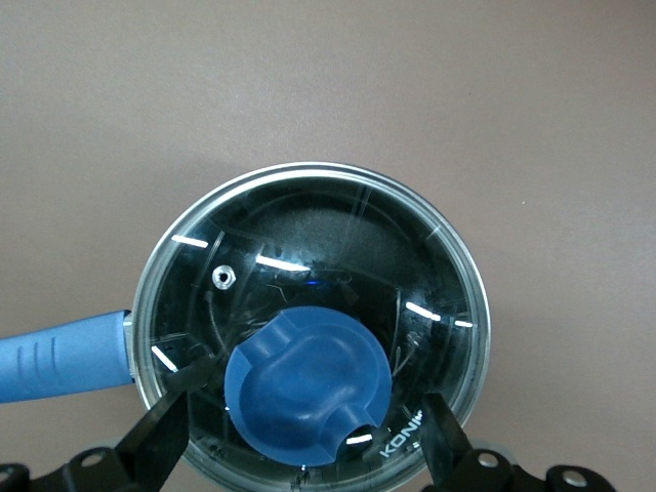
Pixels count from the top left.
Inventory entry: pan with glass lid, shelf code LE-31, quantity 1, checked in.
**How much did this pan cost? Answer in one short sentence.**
The photo can't show what the pan cost.

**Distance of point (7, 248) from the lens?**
The picture puts point (7, 248) at a depth of 27.0 cm.

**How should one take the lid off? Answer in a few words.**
Lift it by its knob.

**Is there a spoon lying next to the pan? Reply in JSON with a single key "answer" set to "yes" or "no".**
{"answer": "no"}

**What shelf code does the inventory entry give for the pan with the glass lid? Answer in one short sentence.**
The shelf code is LE-31.

